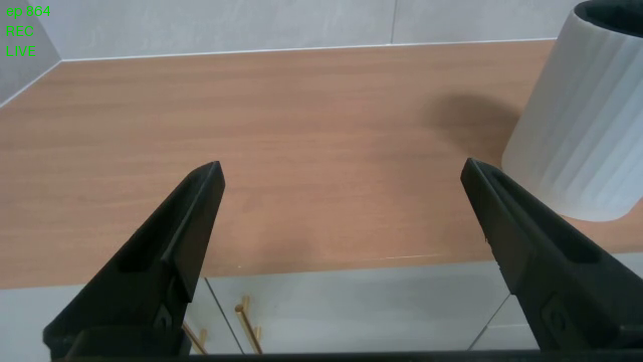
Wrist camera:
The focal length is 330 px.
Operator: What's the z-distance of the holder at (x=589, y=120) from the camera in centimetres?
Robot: 32.1 cm
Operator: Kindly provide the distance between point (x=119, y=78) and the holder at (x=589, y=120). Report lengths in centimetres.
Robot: 78.3 cm
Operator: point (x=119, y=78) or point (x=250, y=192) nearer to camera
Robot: point (x=250, y=192)
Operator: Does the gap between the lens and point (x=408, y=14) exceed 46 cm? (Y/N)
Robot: Y
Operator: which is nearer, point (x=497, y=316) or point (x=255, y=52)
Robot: point (x=497, y=316)
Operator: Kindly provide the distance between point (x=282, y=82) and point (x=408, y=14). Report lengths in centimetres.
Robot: 34.3 cm
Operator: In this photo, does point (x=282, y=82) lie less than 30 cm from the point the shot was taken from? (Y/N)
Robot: N
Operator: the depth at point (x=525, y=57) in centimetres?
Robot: 73.1 cm
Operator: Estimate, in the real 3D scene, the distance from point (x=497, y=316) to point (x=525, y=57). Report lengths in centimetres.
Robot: 57.2 cm
